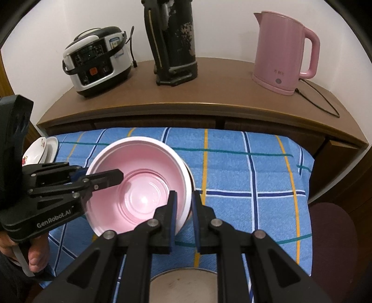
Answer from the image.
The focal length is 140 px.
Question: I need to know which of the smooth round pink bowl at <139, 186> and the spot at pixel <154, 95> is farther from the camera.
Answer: The spot at pixel <154, 95> is further away.

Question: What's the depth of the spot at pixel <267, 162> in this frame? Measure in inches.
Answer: About 8.8 inches from the camera.

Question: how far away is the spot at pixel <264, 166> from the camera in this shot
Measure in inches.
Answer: Looks like 8.7 inches.

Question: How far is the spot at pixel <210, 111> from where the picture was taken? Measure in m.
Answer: Its depth is about 0.272 meters.

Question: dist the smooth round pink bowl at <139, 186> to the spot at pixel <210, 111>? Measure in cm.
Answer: About 19.8 centimeters.

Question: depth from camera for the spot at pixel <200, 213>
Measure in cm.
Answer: 8.8 centimeters from the camera.

